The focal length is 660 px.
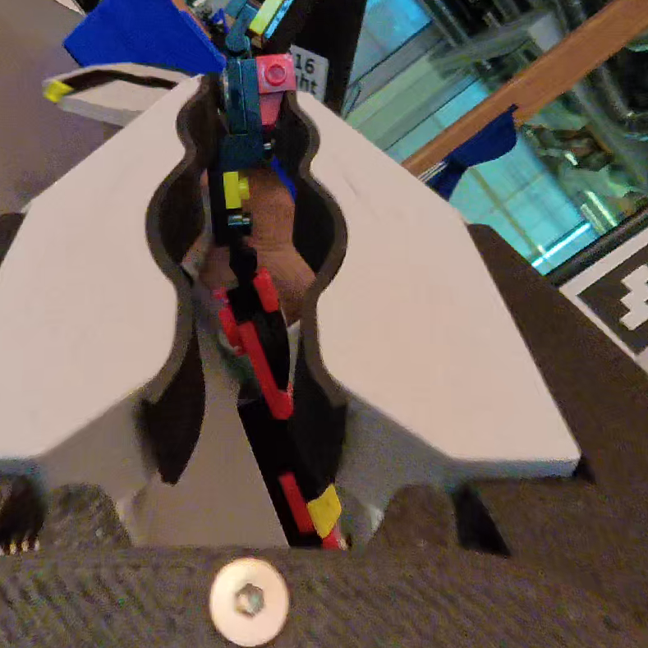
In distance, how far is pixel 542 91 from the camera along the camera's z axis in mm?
2988

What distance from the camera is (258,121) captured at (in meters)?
0.130

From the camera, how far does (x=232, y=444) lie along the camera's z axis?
35.2 centimetres

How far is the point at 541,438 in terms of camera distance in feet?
0.242

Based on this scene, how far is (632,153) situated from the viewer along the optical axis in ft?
14.435

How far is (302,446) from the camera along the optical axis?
8.9 cm

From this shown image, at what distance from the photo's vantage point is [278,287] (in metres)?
0.351
